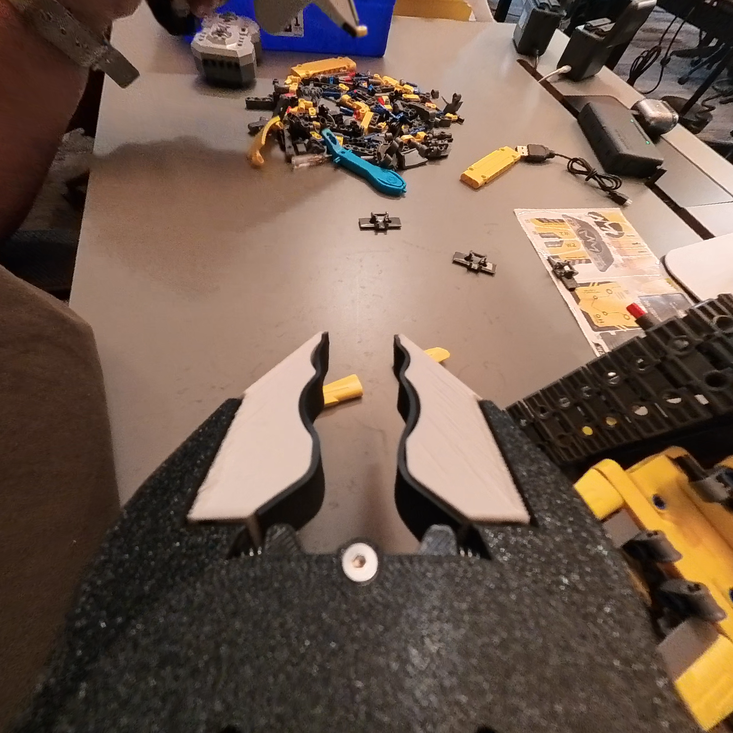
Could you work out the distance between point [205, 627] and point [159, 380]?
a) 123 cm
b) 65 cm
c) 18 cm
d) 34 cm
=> c)
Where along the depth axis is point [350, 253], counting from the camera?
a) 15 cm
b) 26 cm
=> b)
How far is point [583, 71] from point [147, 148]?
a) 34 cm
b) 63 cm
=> b)
